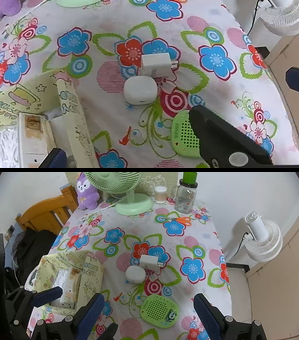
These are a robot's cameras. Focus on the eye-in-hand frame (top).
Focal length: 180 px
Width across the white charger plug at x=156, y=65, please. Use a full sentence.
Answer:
The breadth of the white charger plug at x=156, y=65 is about 50 mm.
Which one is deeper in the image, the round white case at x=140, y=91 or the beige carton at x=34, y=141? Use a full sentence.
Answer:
Of the pair the beige carton at x=34, y=141 and the round white case at x=140, y=91, the one farther out is the round white case.
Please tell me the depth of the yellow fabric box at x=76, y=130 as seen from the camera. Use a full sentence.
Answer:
The yellow fabric box at x=76, y=130 is at a depth of 184 mm.
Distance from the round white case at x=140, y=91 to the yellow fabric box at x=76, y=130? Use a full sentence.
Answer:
The distance from the yellow fabric box at x=76, y=130 to the round white case at x=140, y=91 is 126 mm.
